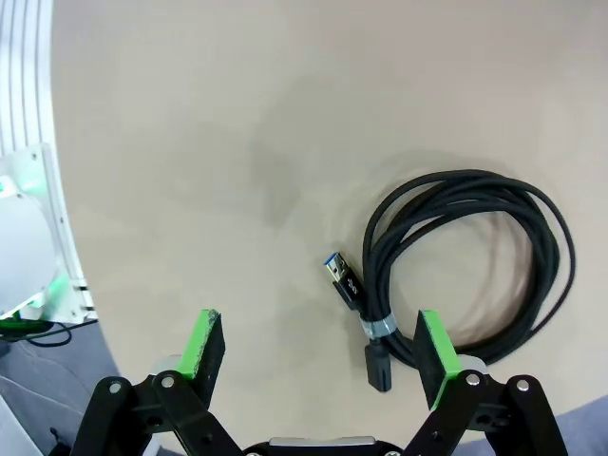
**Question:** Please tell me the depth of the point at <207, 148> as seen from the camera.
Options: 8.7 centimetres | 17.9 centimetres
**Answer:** 17.9 centimetres

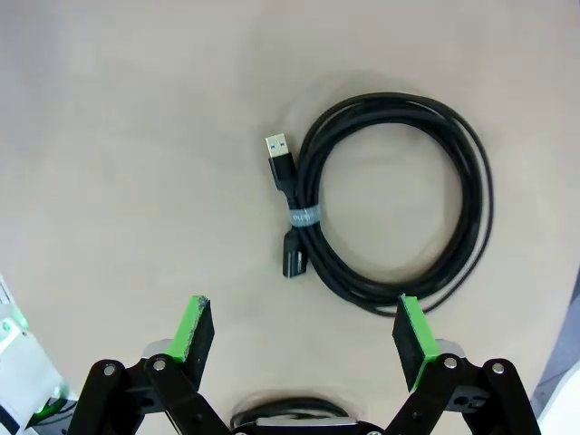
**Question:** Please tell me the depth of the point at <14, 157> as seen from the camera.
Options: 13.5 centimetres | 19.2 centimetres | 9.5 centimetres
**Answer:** 19.2 centimetres

